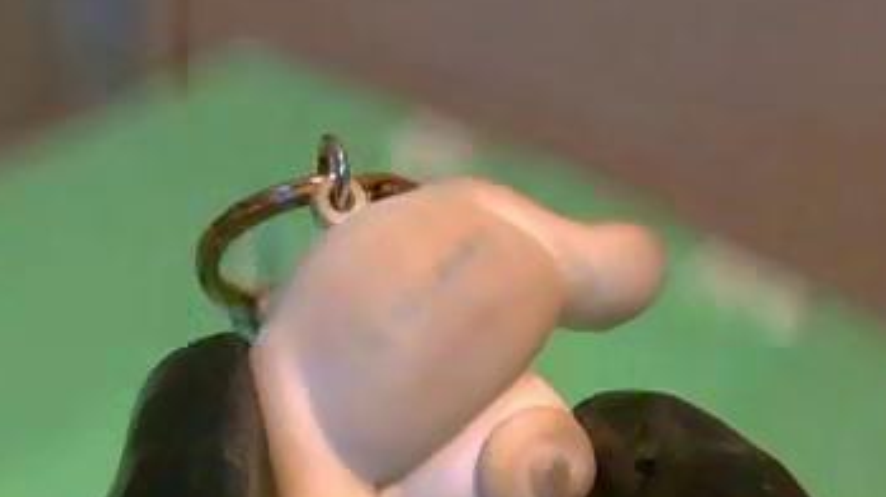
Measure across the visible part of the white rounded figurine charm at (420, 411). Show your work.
Real size ≈ 3.0 cm
Opposite edges: (255, 366), (593, 459)
Apparent size = sqrt((593 - 255)^2 + (459 - 366)^2) = 351 px
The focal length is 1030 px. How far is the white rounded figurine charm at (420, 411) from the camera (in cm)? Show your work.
Distance = focal length * real size / apparent size = 1030 * 3.0 / 351 = 8.8 cm
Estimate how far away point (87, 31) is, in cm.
89.2
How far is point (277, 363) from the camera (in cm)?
8.8
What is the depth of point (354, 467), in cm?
8.7
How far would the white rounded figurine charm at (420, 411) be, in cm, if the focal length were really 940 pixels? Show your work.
Distance = focal length * real size / apparent size = 940 * 3.0 / 351 = 8.0 cm
